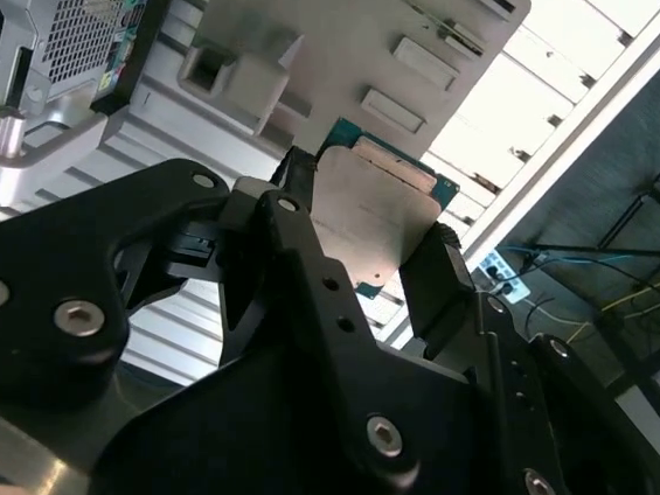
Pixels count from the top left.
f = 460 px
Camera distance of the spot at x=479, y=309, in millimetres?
116 millimetres.
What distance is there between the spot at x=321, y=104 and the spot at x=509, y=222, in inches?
Roughly 8.5 inches.
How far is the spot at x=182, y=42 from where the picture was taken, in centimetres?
Somewhere near 37.8 centimetres.
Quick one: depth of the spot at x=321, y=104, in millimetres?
Looks like 393 millimetres.
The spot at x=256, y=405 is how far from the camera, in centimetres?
That's 6.9 centimetres.
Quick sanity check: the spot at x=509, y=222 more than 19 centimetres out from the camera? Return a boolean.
true
